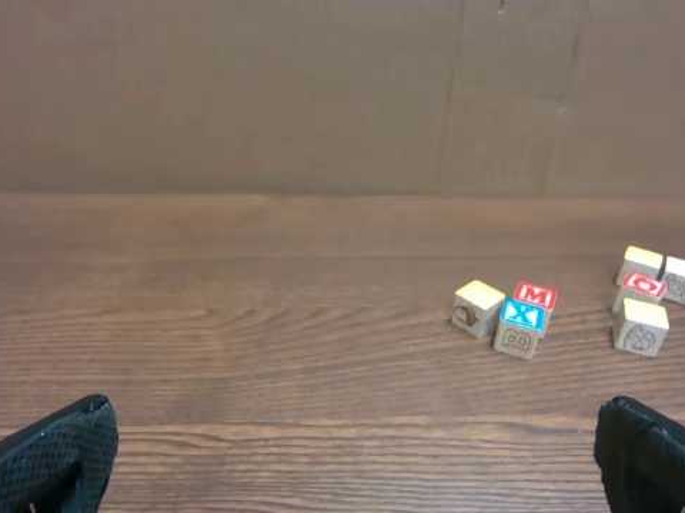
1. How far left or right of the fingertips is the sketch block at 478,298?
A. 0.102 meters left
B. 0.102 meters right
B
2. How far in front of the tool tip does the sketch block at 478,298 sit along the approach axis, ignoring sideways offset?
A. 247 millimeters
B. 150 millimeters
A
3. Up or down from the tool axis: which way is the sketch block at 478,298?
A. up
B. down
B
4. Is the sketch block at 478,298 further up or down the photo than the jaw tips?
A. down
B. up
B
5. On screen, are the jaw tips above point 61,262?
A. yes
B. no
B
